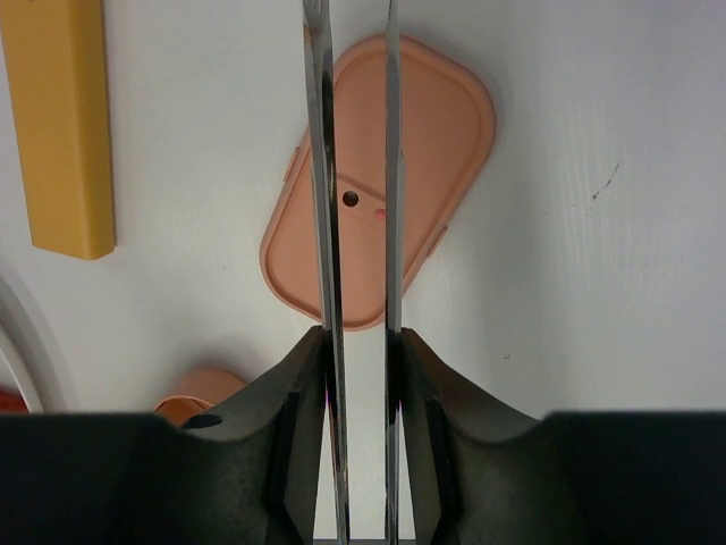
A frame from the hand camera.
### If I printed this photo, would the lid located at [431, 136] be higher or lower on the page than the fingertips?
Higher.

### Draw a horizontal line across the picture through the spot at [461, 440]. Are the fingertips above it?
Yes.

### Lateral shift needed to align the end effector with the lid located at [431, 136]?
Right 0.038 metres.

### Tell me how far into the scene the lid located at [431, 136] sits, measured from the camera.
0.250 metres.

